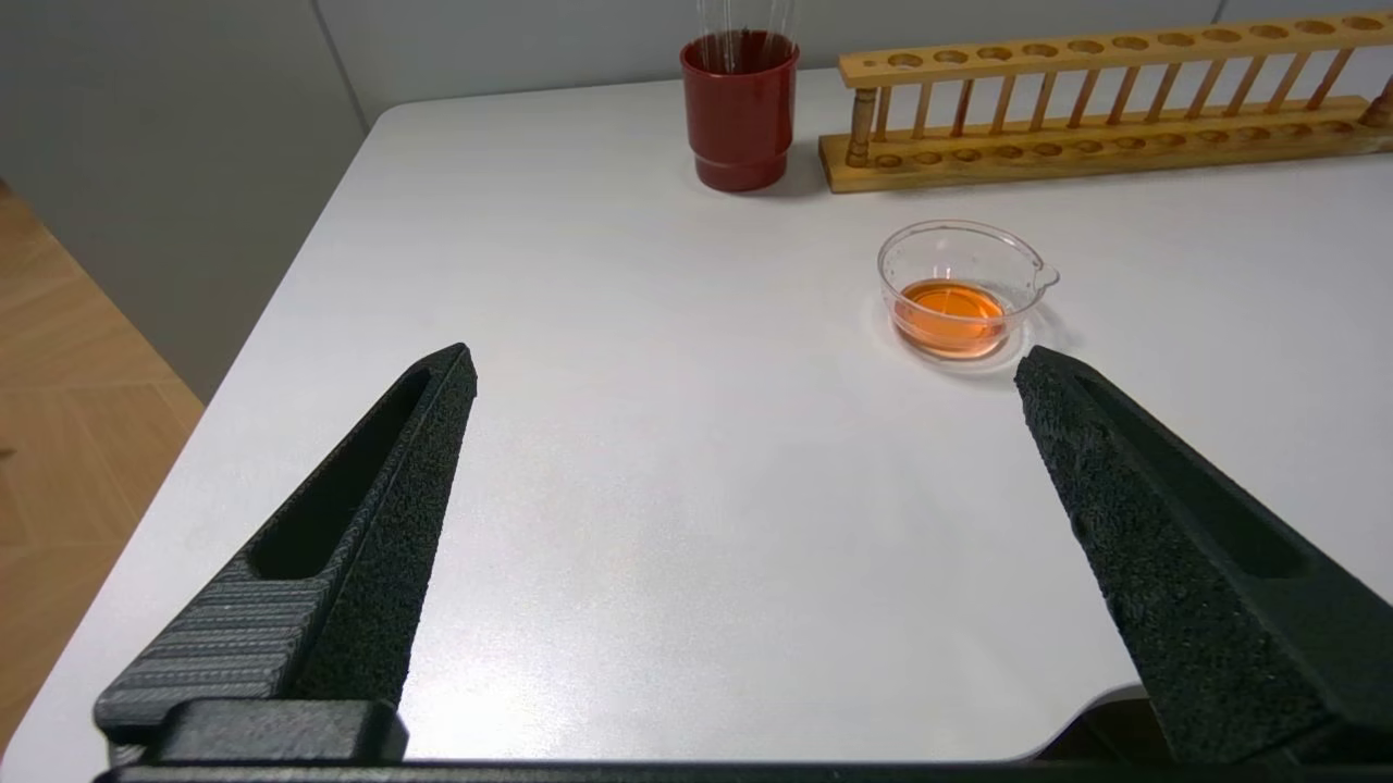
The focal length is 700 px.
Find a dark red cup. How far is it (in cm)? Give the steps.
Pixel: (739, 108)
Endpoints: (687, 117), (792, 106)
Apparent size = √((792 - 687)² + (117 - 106)²) = 106 px
True size ≈ 7.3 cm
Depth = focal length · true size / apparent size = 700 · 7.3 / 106 = 48.2 cm
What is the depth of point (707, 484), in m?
0.340
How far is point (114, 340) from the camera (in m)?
1.778
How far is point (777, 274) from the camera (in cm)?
44.4
